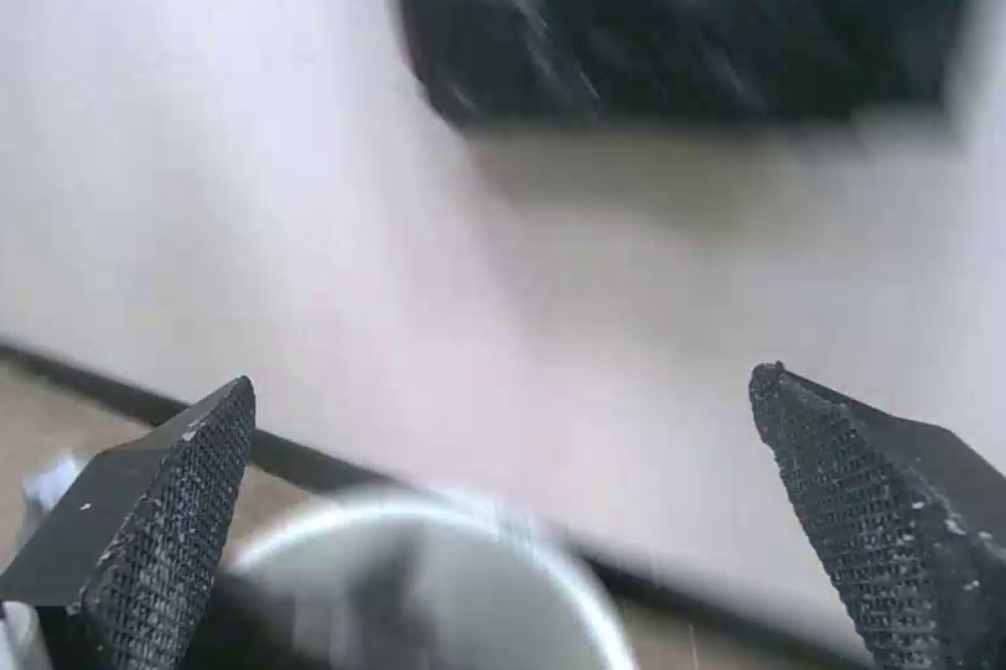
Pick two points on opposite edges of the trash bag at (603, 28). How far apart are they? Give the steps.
Physical size ≈ 32.4 cm
Opposite edges: (405, 28), (959, 28)
Size in pixels = 959 - 405 = 554 px
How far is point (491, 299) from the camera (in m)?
0.594
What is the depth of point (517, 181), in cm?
53.3
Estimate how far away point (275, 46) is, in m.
0.595
